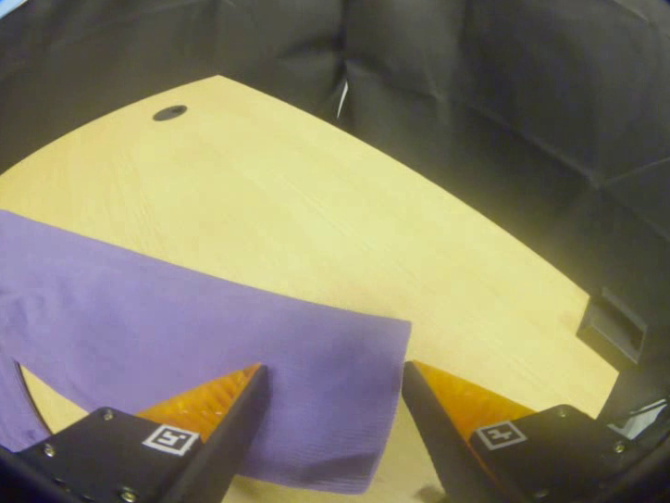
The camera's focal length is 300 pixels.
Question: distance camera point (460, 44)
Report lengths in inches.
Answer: Looking through the camera, point (460, 44) is about 12.2 inches away.

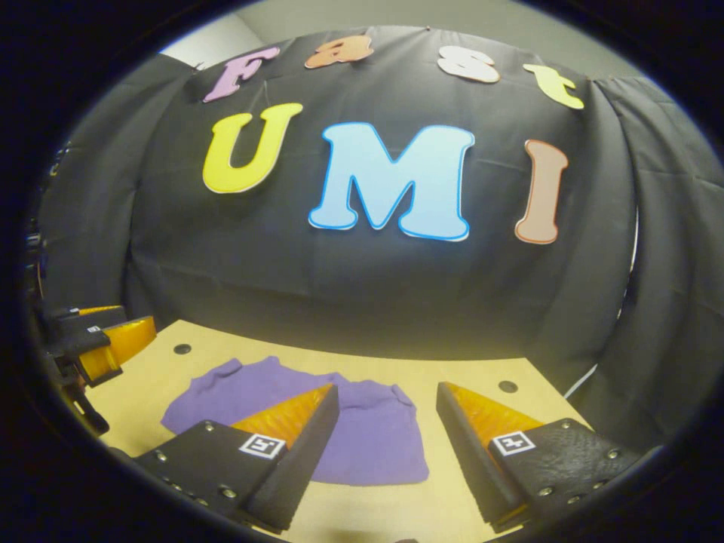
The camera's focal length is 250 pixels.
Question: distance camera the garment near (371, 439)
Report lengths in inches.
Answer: Looking through the camera, the garment near (371, 439) is about 11.4 inches away.

